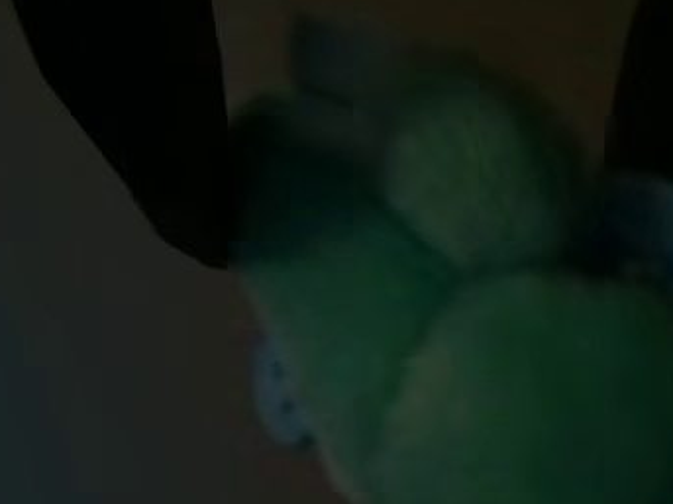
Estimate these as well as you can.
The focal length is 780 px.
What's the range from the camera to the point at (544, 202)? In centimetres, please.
7.3

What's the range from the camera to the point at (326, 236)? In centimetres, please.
8.8

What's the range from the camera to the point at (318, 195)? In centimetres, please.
9.0

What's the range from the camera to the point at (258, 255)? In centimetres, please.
9.1

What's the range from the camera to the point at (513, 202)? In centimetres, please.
7.3

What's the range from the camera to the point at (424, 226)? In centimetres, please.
7.9

